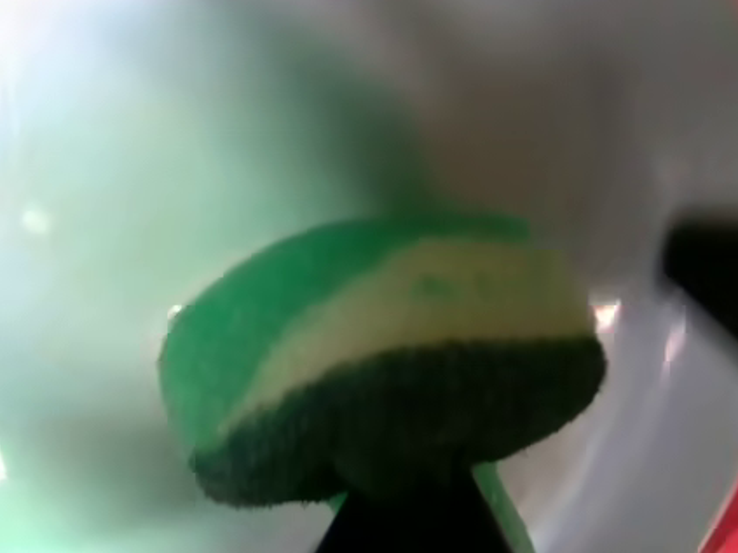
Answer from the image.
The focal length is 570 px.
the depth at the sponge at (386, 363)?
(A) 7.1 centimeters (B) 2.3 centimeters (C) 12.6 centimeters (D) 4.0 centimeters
A
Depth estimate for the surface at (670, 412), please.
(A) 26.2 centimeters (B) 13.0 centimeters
B
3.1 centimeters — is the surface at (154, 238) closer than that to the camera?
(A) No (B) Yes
A
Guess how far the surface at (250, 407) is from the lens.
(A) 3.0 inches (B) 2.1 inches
A
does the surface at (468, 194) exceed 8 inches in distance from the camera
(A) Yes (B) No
B
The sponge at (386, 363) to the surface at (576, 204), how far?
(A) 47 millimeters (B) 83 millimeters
A
